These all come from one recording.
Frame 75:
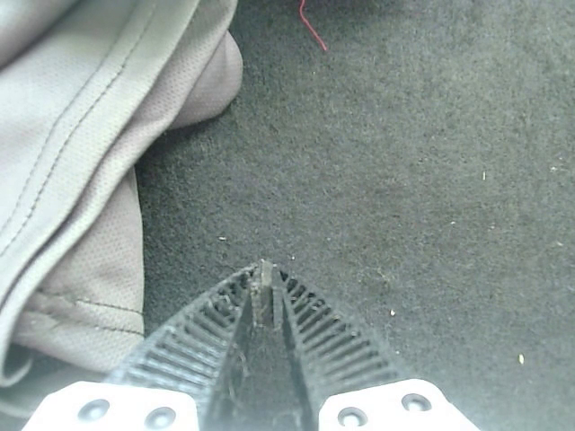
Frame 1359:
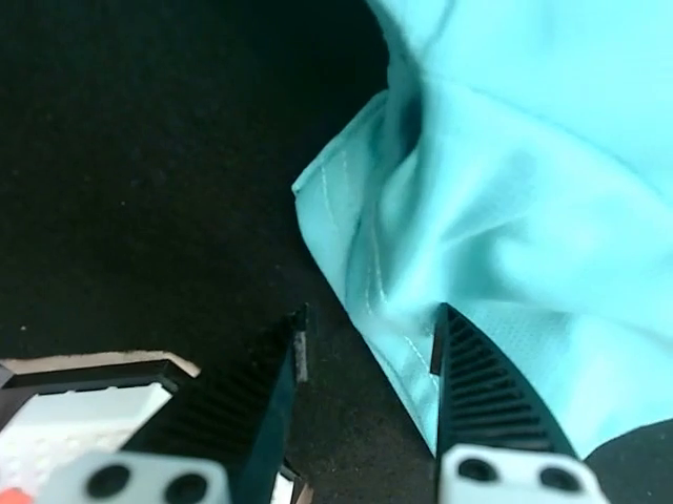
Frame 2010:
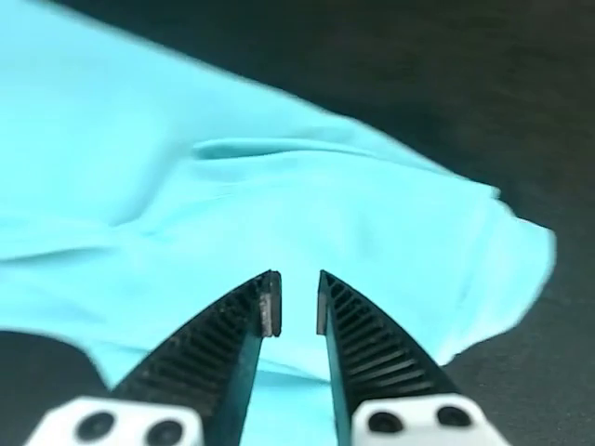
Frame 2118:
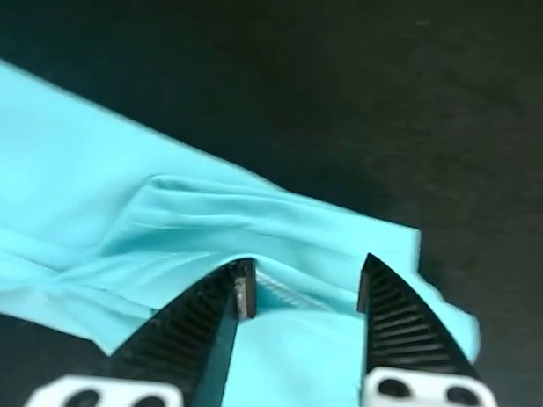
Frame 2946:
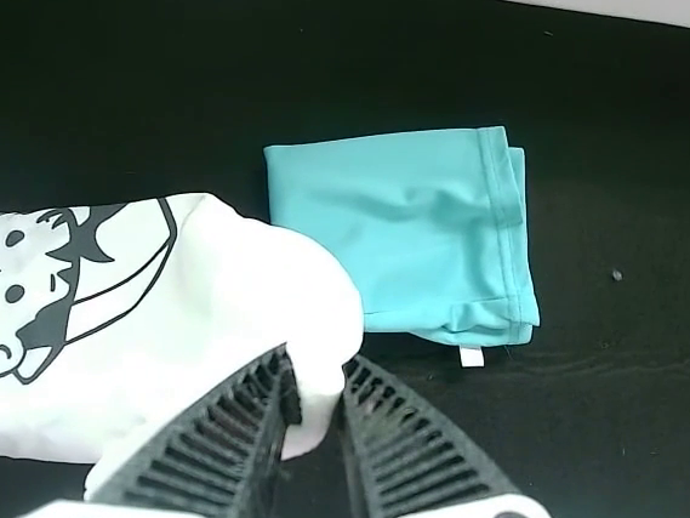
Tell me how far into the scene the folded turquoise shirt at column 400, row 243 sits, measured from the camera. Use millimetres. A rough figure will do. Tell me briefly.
I'd estimate 357 mm.
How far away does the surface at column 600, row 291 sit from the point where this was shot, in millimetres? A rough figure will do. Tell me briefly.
Estimated at 400 mm.
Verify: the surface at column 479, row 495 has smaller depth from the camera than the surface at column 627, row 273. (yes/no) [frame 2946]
Yes.
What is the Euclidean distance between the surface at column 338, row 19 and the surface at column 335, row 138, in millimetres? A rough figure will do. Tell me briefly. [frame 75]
Roughly 48 mm.
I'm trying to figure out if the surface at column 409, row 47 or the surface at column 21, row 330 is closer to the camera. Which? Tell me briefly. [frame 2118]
Should be the surface at column 409, row 47.
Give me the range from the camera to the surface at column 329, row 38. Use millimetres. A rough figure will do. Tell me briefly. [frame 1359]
111 mm.
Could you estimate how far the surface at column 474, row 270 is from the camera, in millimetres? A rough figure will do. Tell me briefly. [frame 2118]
Roughly 189 mm from the viewpoint.
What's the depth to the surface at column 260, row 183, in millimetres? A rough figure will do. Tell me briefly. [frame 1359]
I'd say 129 mm.
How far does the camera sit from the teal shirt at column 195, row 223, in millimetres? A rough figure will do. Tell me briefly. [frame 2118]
I'd say 156 mm.
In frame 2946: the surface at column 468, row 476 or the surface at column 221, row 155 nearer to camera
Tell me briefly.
It's the surface at column 468, row 476.
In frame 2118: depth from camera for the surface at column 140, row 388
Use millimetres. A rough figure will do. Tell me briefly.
The depth is 75 mm.
